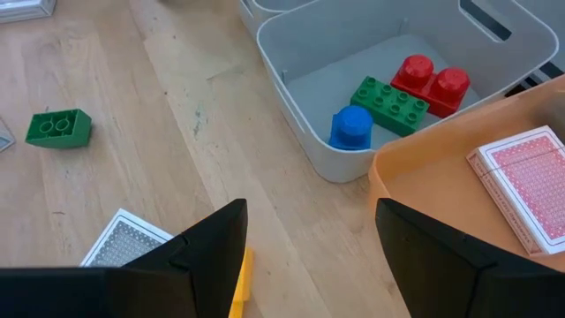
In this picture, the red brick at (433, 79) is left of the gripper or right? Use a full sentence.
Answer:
The red brick at (433, 79) is positioned to the gripper's right.
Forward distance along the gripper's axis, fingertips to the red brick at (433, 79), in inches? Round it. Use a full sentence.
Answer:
Ignoring sideways offset, the red brick at (433, 79) is ahead of the fingertips along the tool axis by 7 in.
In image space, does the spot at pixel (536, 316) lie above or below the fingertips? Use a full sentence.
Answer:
In the image, the spot at pixel (536, 316) is below the fingertips.
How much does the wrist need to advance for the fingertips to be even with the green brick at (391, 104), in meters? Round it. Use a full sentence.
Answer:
Moving straight along its axis, the tool tip reaches the level of the green brick at (391, 104) after 0.16 m.
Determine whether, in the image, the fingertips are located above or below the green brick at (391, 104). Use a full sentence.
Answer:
The fingertips appear below the green brick at (391, 104) in the image.
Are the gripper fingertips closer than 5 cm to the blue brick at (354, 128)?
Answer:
no
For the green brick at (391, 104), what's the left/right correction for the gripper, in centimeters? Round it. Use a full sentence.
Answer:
The lateral move that lines the hand up with the green brick at (391, 104) is 9 cm right.
